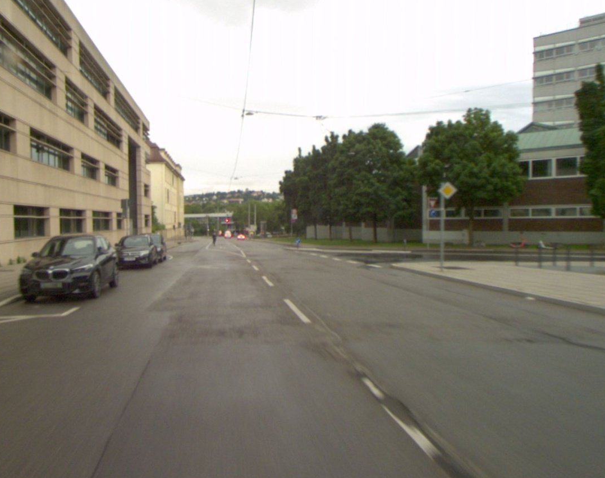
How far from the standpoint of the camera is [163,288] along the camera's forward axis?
48.5 feet

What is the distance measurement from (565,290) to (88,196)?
32.3 m

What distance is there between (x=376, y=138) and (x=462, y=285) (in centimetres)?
4039

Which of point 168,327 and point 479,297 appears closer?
point 168,327

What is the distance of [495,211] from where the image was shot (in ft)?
175

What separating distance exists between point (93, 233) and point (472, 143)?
3027 cm

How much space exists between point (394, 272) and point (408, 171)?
36148 millimetres

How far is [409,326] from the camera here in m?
8.58

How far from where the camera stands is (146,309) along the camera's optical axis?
10847 millimetres

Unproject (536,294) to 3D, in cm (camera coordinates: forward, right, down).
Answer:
(1204, 486, 121)

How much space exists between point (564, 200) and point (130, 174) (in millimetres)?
40974

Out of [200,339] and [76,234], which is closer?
[200,339]

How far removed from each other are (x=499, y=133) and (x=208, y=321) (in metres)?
38.0

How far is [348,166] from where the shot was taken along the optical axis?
176 ft

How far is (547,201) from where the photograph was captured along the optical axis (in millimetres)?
46343

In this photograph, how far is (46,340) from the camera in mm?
7597

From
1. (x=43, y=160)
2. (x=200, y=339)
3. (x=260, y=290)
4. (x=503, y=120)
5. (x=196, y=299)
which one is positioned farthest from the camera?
(x=503, y=120)

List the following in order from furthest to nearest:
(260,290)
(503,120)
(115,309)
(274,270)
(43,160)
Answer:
(503,120) > (43,160) > (274,270) > (260,290) > (115,309)

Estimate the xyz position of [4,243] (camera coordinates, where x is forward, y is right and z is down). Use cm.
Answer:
(2137, -1368, 23)

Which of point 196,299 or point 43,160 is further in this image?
point 43,160

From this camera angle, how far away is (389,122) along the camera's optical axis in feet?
180

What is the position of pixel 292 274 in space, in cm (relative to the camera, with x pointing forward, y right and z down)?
(1739, -53, 119)

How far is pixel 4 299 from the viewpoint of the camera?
1179 centimetres
